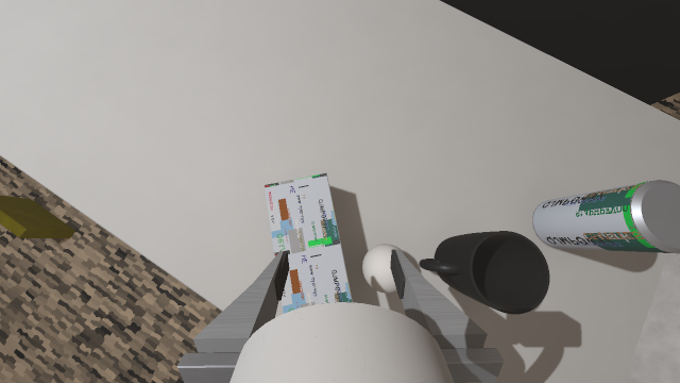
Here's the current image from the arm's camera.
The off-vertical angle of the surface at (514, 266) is 1°.
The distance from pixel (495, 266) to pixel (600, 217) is 4.4 inches.
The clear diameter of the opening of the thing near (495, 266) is 2.7 inches.
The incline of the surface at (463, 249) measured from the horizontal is 89°.
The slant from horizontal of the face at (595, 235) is 90°.
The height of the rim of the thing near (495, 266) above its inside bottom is 3.7 inches.
